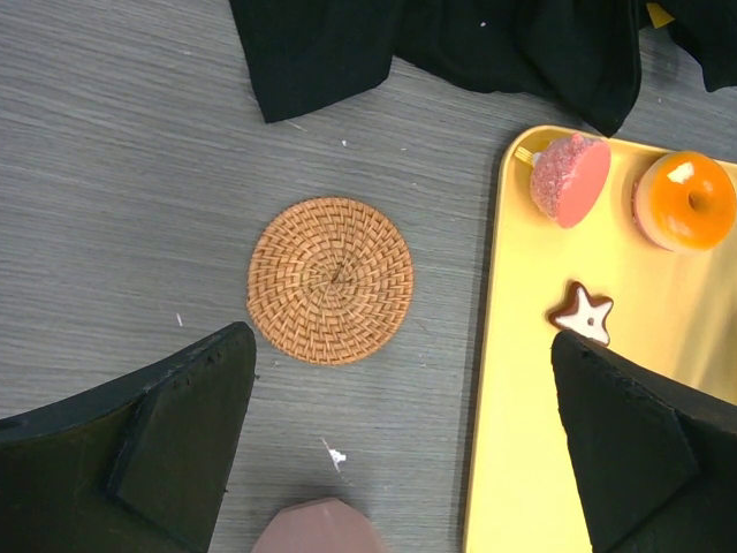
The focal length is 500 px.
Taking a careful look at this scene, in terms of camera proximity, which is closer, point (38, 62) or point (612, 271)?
point (38, 62)

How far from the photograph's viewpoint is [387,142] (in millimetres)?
303

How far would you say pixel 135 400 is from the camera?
0.091m

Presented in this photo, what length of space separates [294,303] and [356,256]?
0.045m

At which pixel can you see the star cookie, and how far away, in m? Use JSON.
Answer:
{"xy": [582, 315], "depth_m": 0.318}

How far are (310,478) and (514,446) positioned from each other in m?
0.133

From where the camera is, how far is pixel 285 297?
28.8 cm

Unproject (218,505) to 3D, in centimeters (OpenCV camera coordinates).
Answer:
(-3.7, 5.7, 12.6)

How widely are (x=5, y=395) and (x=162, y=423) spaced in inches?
8.93

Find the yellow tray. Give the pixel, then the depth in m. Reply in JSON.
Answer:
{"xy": [521, 462], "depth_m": 0.323}

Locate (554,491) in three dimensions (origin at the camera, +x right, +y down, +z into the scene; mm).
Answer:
(127, 147, 328)

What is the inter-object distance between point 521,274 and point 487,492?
0.473 ft

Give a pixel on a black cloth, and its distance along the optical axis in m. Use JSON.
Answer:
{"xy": [462, 47], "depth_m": 0.291}

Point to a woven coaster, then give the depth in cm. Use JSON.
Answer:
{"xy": [331, 280], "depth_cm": 29.3}

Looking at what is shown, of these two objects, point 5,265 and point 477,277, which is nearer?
point 5,265

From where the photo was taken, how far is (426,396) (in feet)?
1.021

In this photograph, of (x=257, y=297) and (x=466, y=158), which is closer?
(x=257, y=297)

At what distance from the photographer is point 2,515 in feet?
0.205

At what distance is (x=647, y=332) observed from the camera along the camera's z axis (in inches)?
13.39

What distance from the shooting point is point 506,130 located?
31.8 centimetres

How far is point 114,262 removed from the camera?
0.276 meters

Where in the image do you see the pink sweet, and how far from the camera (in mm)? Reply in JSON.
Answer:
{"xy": [569, 177], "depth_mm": 273}
